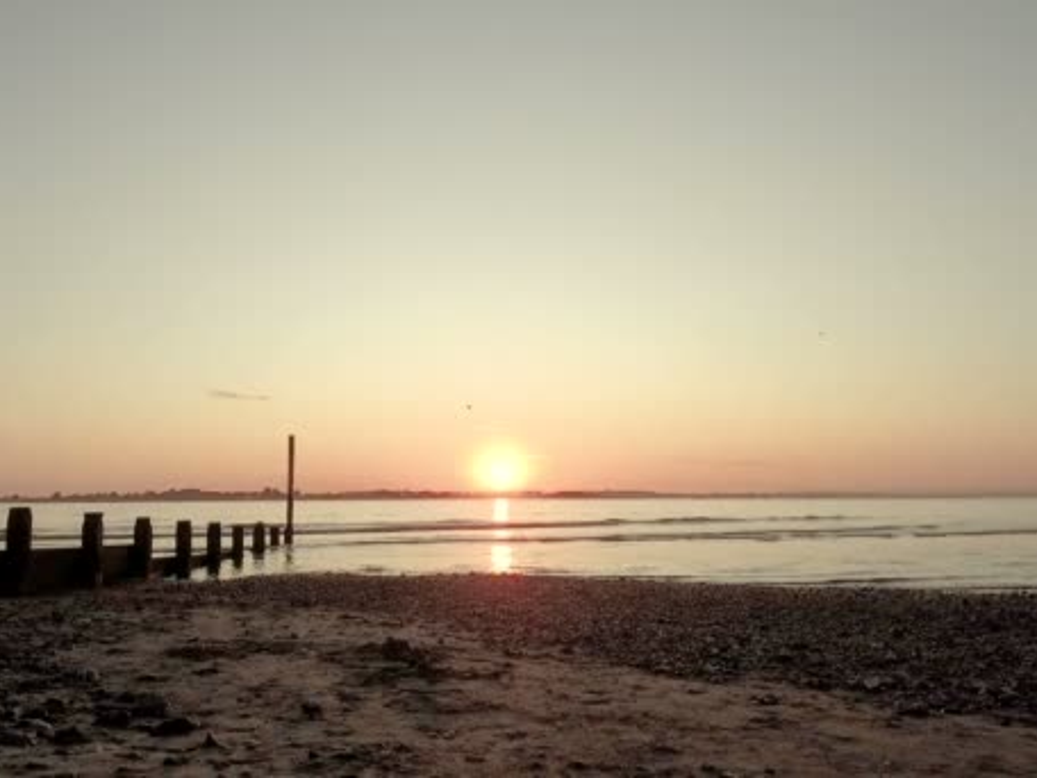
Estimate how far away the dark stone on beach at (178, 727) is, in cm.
750.0
